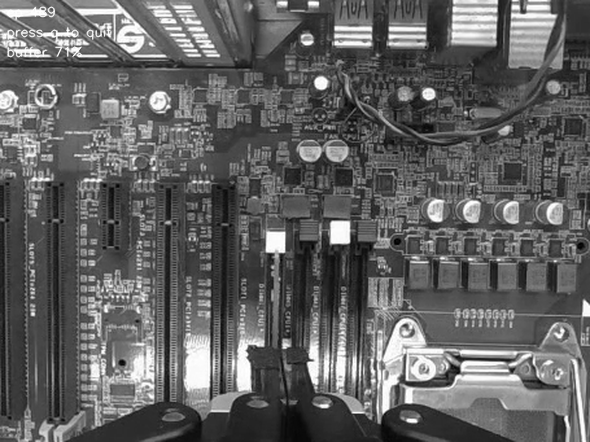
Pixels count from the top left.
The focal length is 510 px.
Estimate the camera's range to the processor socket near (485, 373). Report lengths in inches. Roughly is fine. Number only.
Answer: 7
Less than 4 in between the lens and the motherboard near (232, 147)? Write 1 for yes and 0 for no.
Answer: 0
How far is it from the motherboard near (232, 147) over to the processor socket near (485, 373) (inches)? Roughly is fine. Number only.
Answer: 5
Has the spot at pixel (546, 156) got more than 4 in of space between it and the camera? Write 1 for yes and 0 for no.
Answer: 1
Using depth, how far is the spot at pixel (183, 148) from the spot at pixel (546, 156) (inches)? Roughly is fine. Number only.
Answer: 5
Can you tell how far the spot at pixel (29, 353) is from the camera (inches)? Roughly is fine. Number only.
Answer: 8
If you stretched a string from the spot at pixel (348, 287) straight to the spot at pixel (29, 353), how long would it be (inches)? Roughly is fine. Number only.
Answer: 5
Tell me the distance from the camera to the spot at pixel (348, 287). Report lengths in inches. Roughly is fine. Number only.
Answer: 8
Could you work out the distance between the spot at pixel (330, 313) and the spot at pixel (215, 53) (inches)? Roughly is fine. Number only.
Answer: 4
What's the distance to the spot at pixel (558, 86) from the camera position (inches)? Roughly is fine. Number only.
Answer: 7
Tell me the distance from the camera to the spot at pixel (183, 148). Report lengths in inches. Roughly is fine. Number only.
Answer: 7
